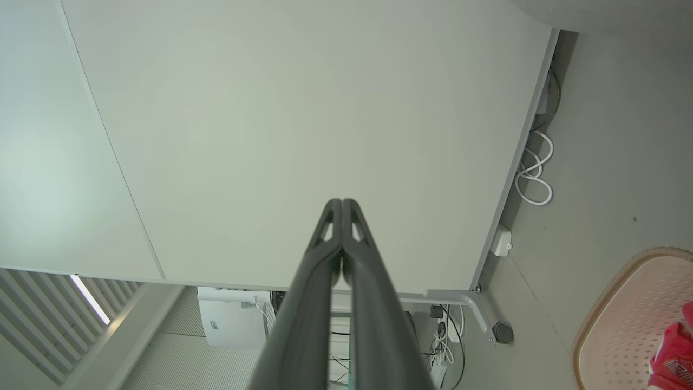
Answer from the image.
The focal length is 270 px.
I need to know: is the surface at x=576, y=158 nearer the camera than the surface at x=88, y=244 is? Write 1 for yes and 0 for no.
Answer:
1
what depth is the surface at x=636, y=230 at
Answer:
Roughly 455 mm.
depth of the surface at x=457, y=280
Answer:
Roughly 963 mm.
